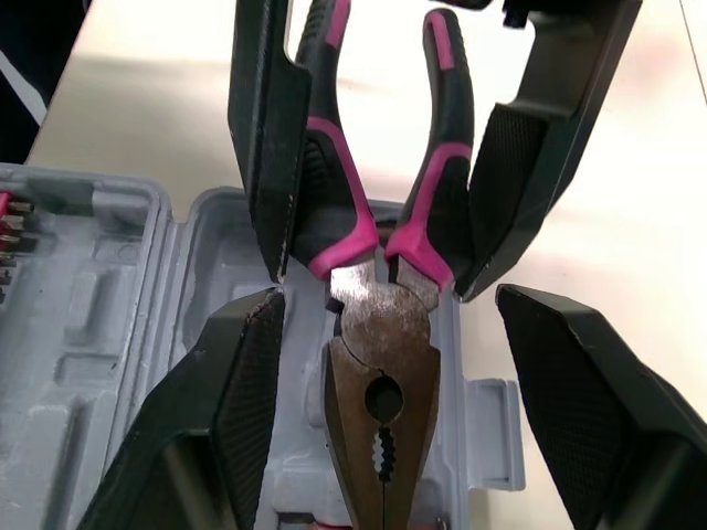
[INFO] distant one of the spot at pixel (318, 114), the spot at pixel (548, 183): spot at pixel (318, 114)
[INFO] sensor-to-spot at pixel (421, 292) distance (centimeters): 10
[INFO] more remote of the spot at pixel (102, 21) and the spot at pixel (559, 305): spot at pixel (102, 21)
[INFO] the spot at pixel (21, 512) depth value (centimeters): 15
[INFO] depth reading for the spot at pixel (287, 170) (centimeters): 9
[INFO] the spot at pixel (548, 183) to the spot at pixel (421, 292) dist (centimeters): 4
